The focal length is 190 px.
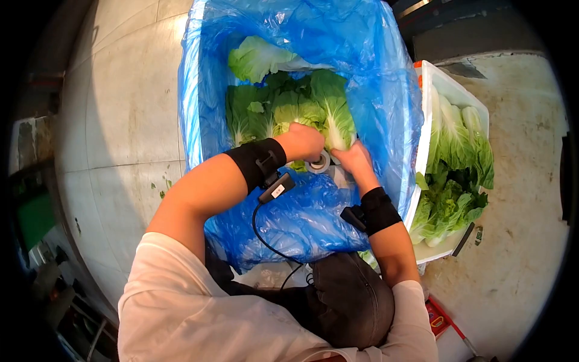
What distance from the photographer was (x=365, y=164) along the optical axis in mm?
395

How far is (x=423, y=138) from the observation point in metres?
0.35

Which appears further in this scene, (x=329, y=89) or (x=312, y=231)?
(x=329, y=89)

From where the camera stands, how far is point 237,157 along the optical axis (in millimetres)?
272

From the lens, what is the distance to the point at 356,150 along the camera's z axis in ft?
1.38

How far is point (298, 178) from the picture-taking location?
463 millimetres

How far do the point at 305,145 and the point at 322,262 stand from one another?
263 millimetres

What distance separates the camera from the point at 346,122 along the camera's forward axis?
1.562 ft

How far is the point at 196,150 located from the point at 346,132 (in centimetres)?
37.9

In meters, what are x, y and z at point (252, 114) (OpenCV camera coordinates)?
(-0.111, -0.179, 0.487)

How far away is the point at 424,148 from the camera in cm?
35.3

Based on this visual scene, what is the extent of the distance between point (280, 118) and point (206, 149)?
0.860 feet

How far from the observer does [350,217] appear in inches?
15.65

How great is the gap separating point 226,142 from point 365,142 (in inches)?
13.33

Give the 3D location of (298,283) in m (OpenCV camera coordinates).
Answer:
(0.025, 0.393, 0.621)

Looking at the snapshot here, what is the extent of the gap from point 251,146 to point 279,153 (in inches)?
1.85

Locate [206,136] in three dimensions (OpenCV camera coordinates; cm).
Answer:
(-15.3, -7.6, 30.1)

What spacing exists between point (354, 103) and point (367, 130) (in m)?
0.07

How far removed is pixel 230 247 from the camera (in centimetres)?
32.9

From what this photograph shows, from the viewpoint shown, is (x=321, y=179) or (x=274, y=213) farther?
(x=321, y=179)
